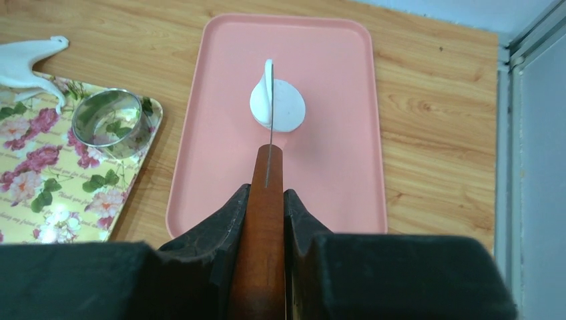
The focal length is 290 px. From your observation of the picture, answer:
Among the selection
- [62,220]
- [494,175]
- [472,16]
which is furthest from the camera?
[472,16]

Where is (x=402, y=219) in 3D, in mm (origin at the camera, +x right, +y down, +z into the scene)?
(128, 63, 298)

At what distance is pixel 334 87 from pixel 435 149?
0.455ft

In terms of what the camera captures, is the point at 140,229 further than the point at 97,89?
No

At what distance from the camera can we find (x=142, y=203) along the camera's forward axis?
0.980 feet

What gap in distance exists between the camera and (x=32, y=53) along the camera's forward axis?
1.155 feet

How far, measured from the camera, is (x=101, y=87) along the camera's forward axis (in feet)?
1.09

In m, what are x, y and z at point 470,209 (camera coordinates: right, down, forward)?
(0.204, 0.055, 0.303)

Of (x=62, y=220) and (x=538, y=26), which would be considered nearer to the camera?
(x=62, y=220)

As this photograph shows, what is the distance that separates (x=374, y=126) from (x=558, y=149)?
207mm

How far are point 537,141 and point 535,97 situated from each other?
65 millimetres

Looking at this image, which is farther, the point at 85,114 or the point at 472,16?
the point at 472,16

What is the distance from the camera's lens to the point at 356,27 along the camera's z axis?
38.5cm

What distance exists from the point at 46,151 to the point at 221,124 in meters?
0.20

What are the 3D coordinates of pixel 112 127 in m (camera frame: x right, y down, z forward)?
(-0.194, -0.036, 0.328)

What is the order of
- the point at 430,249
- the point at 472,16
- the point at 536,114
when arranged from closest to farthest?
the point at 430,249 → the point at 536,114 → the point at 472,16

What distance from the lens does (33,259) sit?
3.8 cm

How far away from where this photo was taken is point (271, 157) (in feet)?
0.49

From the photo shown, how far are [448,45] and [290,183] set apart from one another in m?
0.30

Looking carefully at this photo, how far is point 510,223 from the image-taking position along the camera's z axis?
1.089 ft

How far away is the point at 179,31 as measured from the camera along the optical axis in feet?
1.27

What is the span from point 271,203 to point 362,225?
0.21 meters

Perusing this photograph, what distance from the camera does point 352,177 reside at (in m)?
0.31
